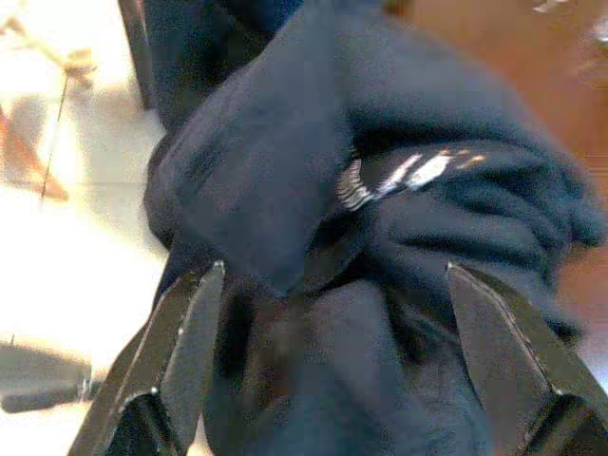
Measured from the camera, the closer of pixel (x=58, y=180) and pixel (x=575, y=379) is pixel (x=575, y=379).
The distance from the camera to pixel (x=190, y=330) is eighty-one millimetres.
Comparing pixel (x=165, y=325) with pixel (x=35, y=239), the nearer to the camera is pixel (x=165, y=325).
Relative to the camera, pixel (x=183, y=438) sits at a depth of seventy-five millimetres.
